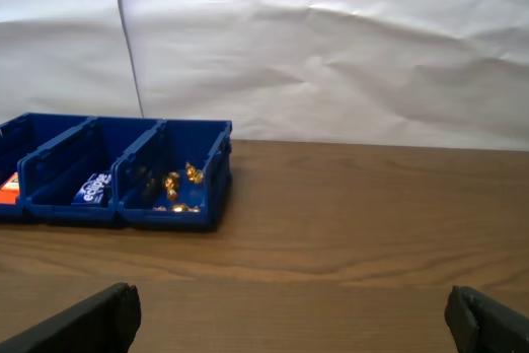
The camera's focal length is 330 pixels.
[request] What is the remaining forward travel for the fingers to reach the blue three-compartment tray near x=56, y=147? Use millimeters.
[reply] Ignoring sideways offset, the blue three-compartment tray near x=56, y=147 is ahead of the fingertips along the approach axis by 279 mm.
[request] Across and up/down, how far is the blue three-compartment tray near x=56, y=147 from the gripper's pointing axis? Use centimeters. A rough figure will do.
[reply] To line the gripper up with the blue three-compartment tray near x=56, y=147 in its own frame, it should move 28 cm to the left and 7 cm down.
